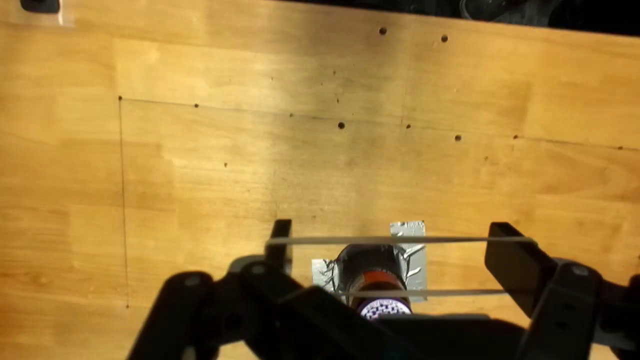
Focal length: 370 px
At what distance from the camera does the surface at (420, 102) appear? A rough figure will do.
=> 489mm.
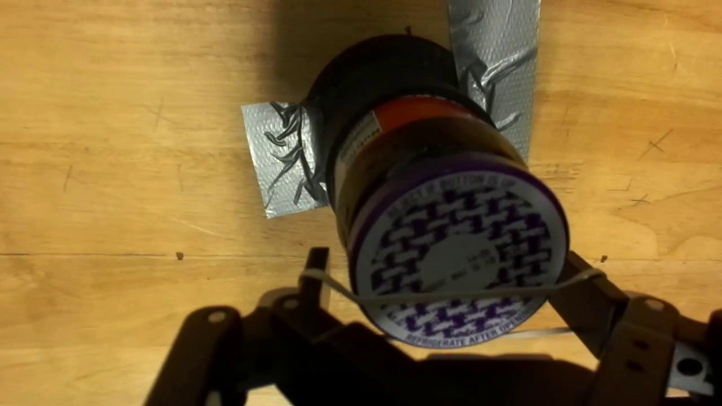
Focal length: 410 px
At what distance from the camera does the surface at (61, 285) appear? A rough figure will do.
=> 273mm.
